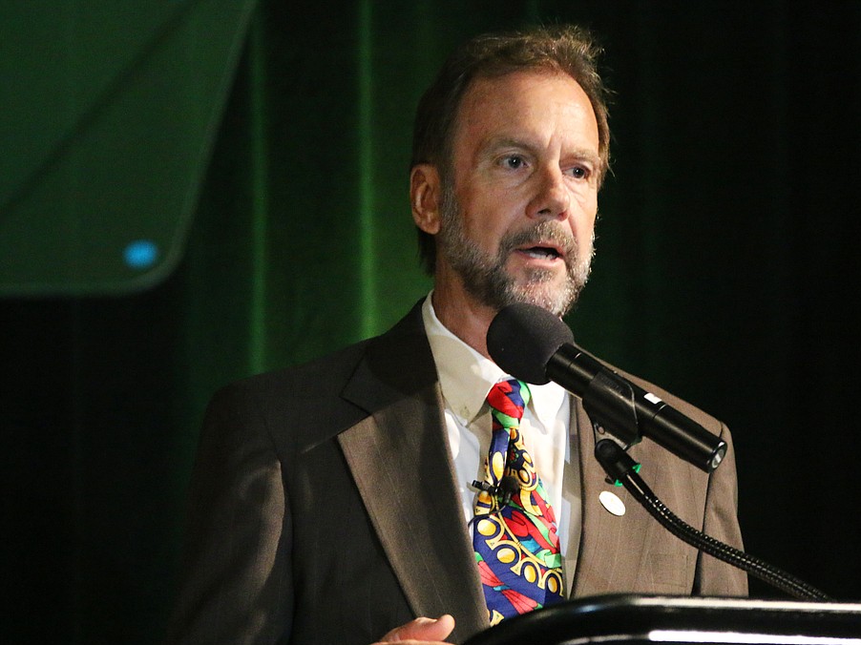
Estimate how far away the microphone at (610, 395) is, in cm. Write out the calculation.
Edges: (492, 320), (721, 459)
Physical size across the line of sight ≈ 18.9 cm
Apparent size = √((721 - 492)² + (459 - 320)²) = 268 px
Focal length ≈ 4630 px
Distance from the camera = focal length × physical size / apparent size = 4630 × 18.9 / 268 = 326.5 cm
